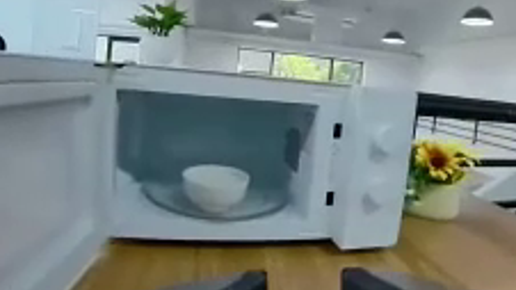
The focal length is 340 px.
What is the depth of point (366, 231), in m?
0.496
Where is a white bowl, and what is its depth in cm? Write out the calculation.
Pixel: (218, 186)
Endpoints: (186, 189), (245, 189)
Size in the image = 245 − 186 = 59 px
Real size ≈ 8.5 cm
Distance = focal length × real size ÷ size in the image = 340 × 8.5 ÷ 59 = 49.0 cm
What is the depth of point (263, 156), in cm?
73.7
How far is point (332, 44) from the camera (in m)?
6.583
